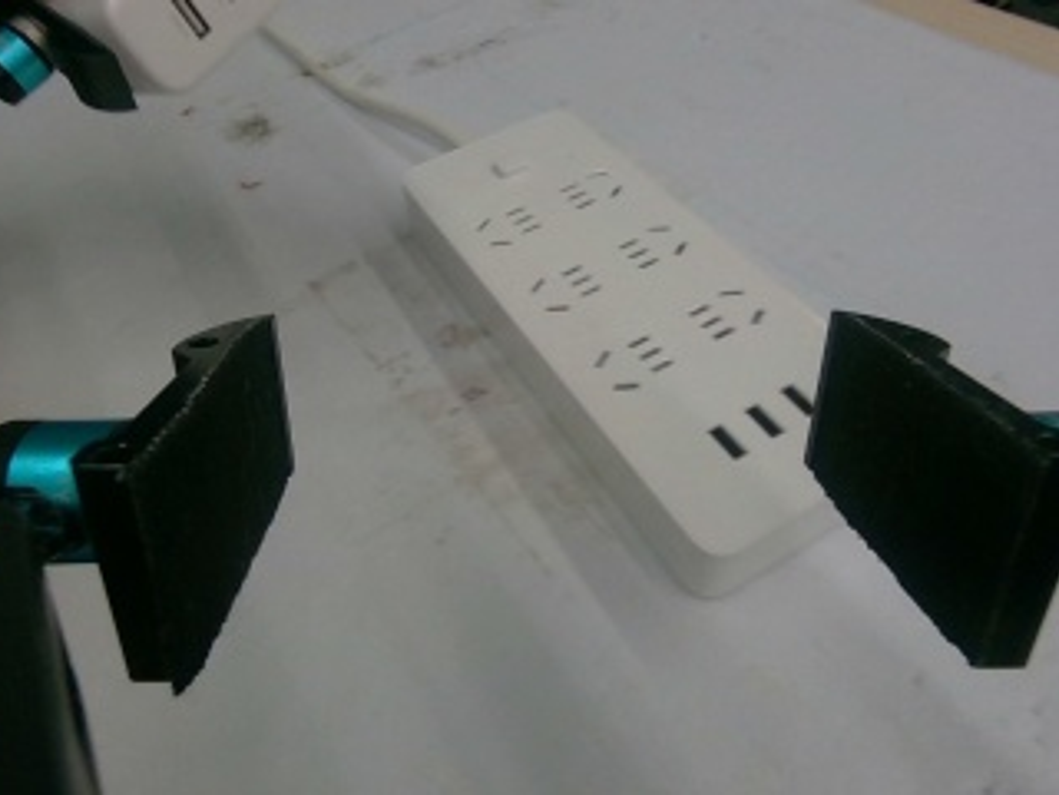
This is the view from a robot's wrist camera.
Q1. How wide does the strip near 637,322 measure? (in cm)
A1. Roughly 8.9 centimetres.

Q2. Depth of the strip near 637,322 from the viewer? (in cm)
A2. Roughly 24.6 centimetres.

